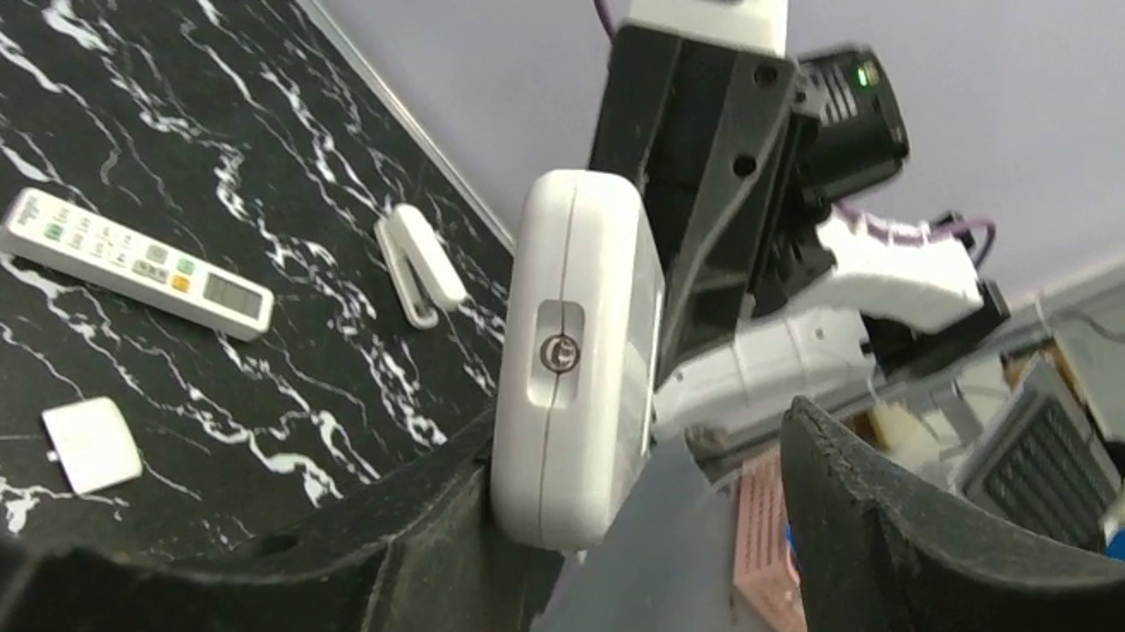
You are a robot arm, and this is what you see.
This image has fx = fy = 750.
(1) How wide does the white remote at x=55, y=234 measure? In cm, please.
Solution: 3.9 centimetres
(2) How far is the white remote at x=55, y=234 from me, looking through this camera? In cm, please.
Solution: 42.0 centimetres
